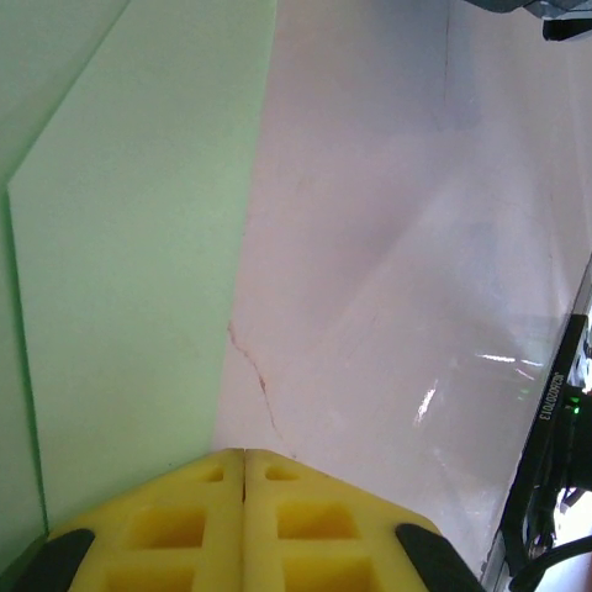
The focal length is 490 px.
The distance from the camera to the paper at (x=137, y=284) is 8.0 cm.
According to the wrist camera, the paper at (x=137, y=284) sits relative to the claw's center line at 3.9 cm up.
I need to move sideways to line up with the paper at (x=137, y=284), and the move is 1.8 cm left.
